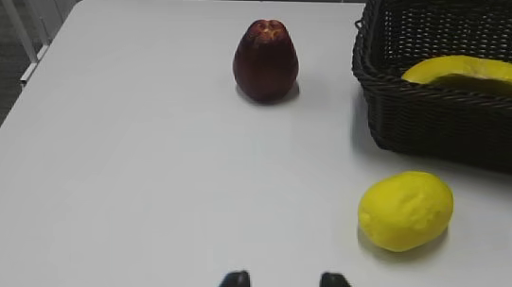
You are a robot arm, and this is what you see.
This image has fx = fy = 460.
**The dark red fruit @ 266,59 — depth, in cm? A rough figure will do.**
47 cm

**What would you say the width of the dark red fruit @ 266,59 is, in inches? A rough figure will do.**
3 in

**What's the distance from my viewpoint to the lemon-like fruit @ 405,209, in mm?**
344 mm

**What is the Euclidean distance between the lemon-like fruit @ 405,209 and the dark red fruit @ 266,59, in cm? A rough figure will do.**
21 cm

